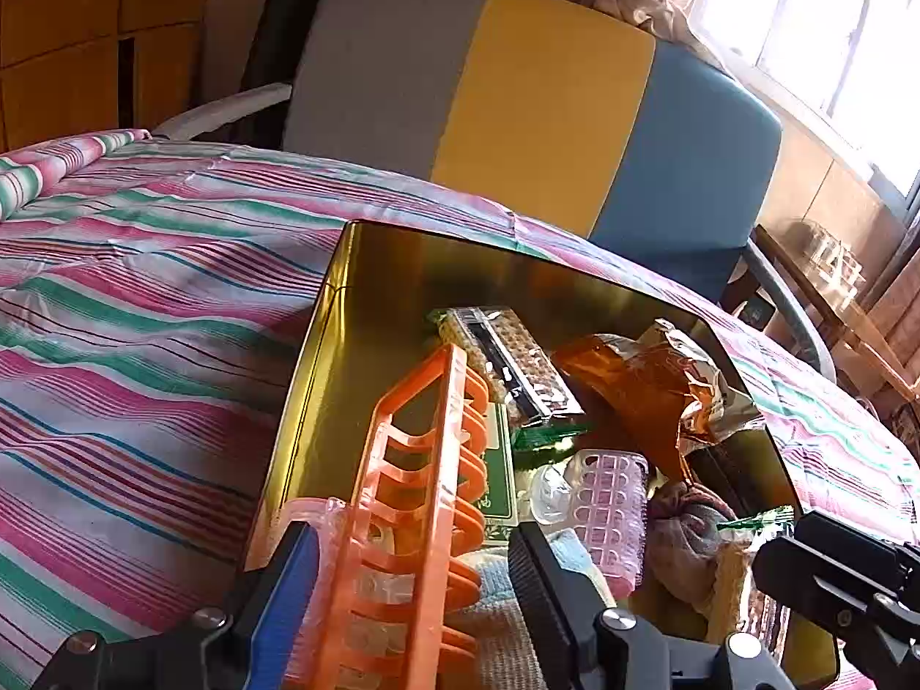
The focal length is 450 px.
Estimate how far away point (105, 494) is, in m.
0.167
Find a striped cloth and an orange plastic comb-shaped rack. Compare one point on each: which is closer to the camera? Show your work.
Striped cloth: at (69, 338), depth ≈ 21.8 cm
Orange plastic comb-shaped rack: at (391, 526), depth ≈ 12.6 cm
Depths: 12.6 < 21.8
Closer: orange plastic comb-shaped rack
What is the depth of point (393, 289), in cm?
28.3
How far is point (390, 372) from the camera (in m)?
0.248
